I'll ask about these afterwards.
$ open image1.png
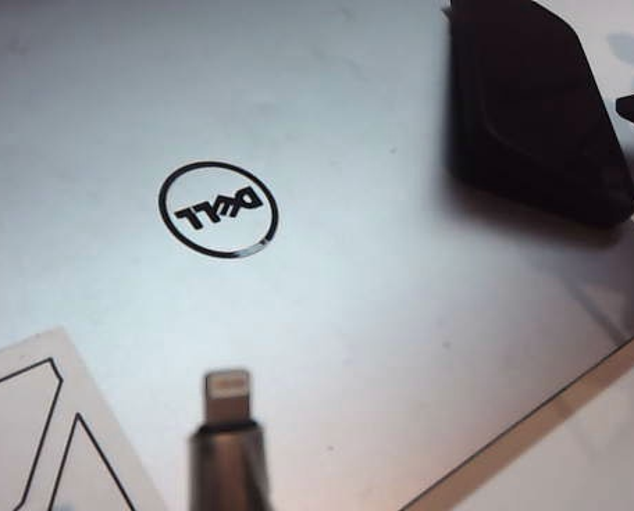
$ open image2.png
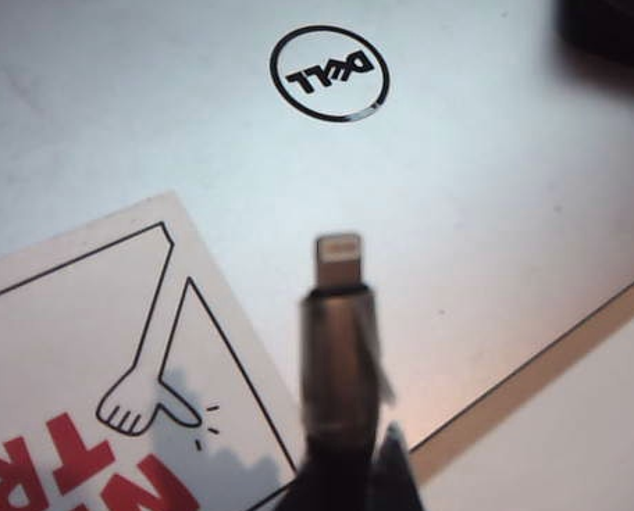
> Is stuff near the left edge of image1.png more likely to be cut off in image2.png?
no
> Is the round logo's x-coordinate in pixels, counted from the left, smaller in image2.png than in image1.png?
no
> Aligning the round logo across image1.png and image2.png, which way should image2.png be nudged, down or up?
down
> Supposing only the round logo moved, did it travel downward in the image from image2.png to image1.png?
yes
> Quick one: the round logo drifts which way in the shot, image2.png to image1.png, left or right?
left
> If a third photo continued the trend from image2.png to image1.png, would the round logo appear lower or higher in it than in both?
lower
